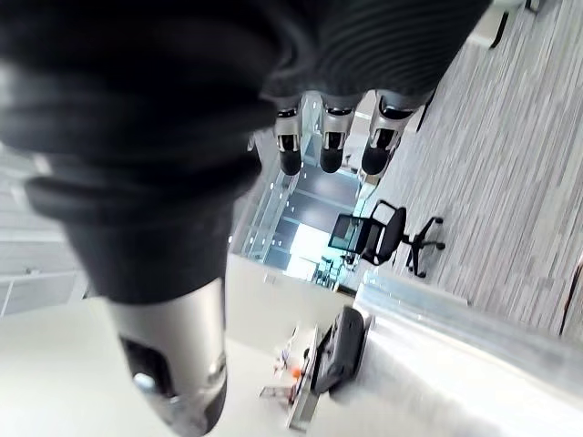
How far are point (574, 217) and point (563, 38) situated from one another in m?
0.80

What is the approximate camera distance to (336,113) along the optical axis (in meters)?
0.15

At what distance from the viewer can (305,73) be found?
72 mm

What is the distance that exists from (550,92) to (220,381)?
1.59 m

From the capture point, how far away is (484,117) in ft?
5.07

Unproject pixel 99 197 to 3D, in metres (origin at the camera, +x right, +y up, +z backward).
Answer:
(-0.032, 0.006, -0.048)

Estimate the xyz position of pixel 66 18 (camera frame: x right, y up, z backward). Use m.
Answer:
(-0.029, 0.028, -0.036)

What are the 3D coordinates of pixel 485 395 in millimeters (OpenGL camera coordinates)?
(127, -105, -173)

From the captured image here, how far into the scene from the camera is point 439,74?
0.08 meters

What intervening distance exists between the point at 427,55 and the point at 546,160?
134.6 centimetres

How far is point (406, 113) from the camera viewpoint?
125 mm

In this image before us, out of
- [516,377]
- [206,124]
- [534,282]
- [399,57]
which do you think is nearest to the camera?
[206,124]

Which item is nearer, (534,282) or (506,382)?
(506,382)

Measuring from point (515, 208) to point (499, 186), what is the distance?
0.18 metres

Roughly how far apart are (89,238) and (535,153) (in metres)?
1.49

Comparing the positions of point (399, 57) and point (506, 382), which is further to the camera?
point (506, 382)

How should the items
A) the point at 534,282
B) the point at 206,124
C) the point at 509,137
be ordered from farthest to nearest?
the point at 509,137
the point at 534,282
the point at 206,124

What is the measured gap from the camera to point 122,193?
0.05 meters

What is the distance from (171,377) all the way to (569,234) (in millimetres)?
1203

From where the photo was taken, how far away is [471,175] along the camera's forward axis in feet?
4.94

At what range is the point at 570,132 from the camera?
3.064ft

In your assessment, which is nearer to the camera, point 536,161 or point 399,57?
point 399,57

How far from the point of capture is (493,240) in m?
1.19
